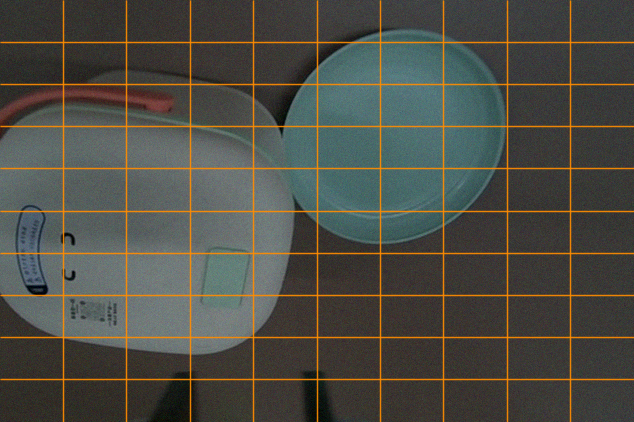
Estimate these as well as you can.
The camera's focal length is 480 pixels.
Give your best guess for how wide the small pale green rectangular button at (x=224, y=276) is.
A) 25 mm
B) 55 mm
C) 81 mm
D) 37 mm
A
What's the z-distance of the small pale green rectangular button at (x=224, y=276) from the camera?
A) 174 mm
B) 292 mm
B
